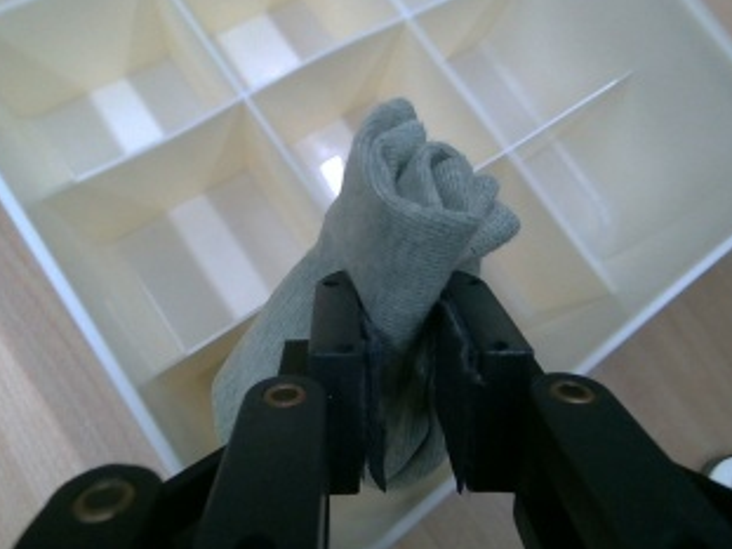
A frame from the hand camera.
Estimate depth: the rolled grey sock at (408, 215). about 0.08 meters
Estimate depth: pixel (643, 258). about 0.21 meters
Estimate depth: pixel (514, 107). about 0.23 meters
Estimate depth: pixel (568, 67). about 0.21 meters
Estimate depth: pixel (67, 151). about 0.19 meters
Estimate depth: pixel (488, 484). about 0.07 meters
